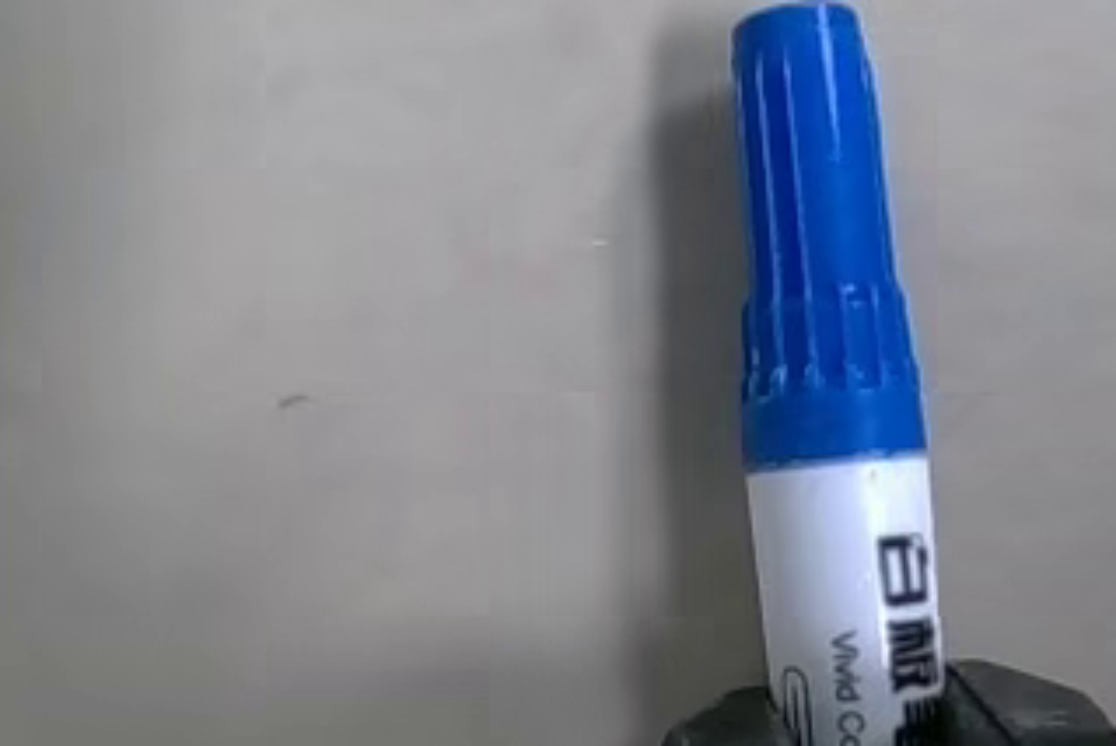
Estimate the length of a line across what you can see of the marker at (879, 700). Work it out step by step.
Physical size ≈ 1.1 cm
Opposite edges: (782, 709), (939, 695)
Size in pixels = √((939 - 782)² + (709 - 695)²) = 158 px
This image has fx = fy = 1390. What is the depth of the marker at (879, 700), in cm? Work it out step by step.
Depth = focal length · physical size / size in pixels = 1390 · 1.1 / 158 = 9.7 cm
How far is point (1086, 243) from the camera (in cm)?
10.6
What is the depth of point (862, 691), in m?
0.096
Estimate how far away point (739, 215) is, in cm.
10.6
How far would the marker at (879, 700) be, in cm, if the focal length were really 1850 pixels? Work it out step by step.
Depth = focal length · physical size / size in pixels = 1850 · 1.1 / 158 = 12.9 cm
